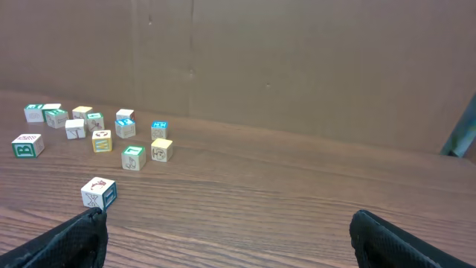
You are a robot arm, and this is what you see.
Give me the side offset to the cream cube @ (132, 155), measured from the fingertips. Answer in cm. Round it. Just the number. Positive means right.

-17

Does the TCP fall short of the cream cube @ (132, 155) after 20 cm along its heading?

Yes

